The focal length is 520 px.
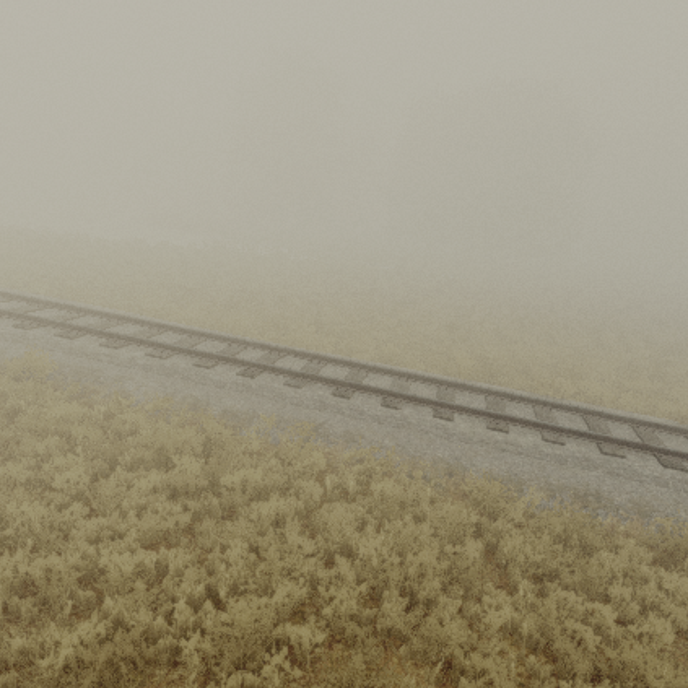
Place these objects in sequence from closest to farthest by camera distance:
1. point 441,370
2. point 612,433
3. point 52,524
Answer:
point 52,524 → point 612,433 → point 441,370

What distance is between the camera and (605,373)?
1741 centimetres

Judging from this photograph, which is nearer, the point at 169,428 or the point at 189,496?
the point at 189,496

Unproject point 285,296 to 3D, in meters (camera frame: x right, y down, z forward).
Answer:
(-2.37, -1.86, 21.11)

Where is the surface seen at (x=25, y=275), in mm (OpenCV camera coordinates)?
(-11570, -2444, 18829)

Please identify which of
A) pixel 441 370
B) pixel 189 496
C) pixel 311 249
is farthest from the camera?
pixel 311 249

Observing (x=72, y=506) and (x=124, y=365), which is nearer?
(x=72, y=506)

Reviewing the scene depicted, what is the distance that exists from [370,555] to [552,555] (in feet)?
8.55

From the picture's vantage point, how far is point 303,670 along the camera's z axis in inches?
203

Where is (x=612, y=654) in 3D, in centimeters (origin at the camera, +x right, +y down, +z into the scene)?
(279, 324, 528)

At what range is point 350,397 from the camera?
35.8 ft

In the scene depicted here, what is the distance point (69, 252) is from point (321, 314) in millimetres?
14692

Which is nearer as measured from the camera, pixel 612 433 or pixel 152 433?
pixel 152 433

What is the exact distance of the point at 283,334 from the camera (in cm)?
1759

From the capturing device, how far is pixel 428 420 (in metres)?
10.4

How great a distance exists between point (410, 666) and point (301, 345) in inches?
413

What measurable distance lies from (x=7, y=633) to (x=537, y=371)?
47.4ft
